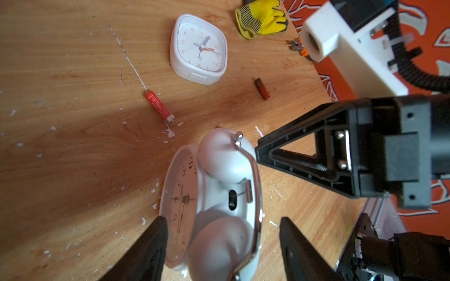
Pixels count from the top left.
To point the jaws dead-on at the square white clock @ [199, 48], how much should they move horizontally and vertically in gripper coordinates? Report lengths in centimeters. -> It's 4.6 centimeters left and 9.1 centimeters up.
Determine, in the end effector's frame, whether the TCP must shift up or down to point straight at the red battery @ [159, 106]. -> Shift up.
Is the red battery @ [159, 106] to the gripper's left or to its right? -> The red battery @ [159, 106]? left.
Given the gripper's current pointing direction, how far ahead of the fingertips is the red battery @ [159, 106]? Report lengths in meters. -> About 0.152 meters, forward only.
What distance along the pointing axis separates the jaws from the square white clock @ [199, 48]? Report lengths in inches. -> 9.1 inches ahead.
